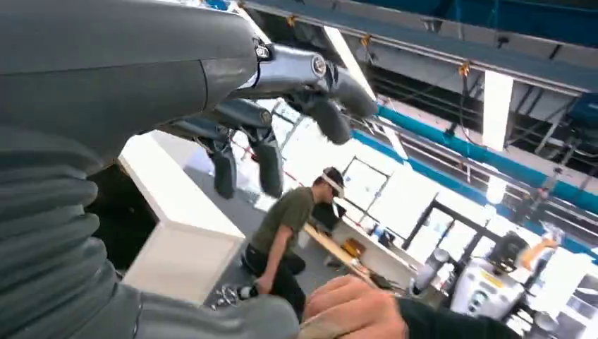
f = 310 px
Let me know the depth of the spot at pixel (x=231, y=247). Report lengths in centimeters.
The z-distance from the camera to the spot at pixel (x=231, y=247) is 70.6 centimeters.
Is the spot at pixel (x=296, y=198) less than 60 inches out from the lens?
No
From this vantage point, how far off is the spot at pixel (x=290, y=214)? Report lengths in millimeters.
Seen from the camera, the spot at pixel (x=290, y=214) lies at a depth of 2174 millimeters.
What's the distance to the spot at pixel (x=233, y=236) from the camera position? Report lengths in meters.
From where the picture was taken, the spot at pixel (x=233, y=236) is about 0.696 meters away.
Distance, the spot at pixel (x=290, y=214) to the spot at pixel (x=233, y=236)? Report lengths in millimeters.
The distance of the spot at pixel (x=290, y=214) from the spot at pixel (x=233, y=236) is about 1489 millimeters.
